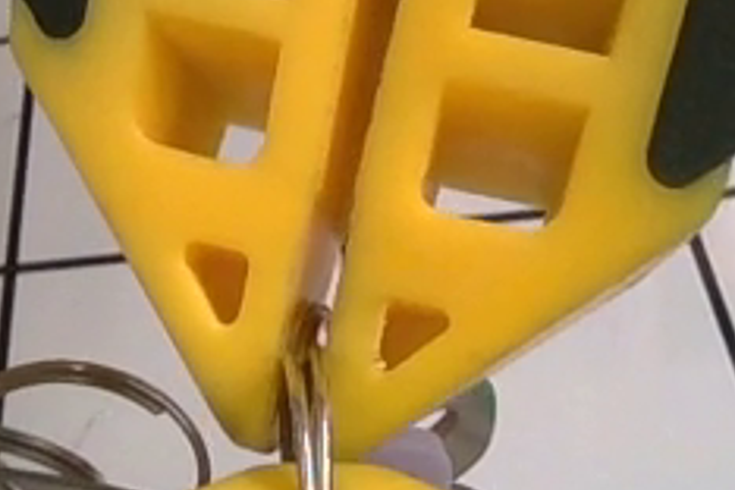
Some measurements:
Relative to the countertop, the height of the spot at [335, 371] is 21.5cm.
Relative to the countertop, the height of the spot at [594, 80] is 23.1cm.
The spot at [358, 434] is 21.1cm above the countertop.
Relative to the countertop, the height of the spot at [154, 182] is 22.4cm.
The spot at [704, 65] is 23.3cm above the countertop.
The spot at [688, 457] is 0.0cm above the countertop.
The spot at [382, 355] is 21.4cm above the countertop.
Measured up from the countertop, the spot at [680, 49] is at 23.4cm.
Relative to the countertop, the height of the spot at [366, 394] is 21.3cm.
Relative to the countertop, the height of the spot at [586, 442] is 0.0cm.
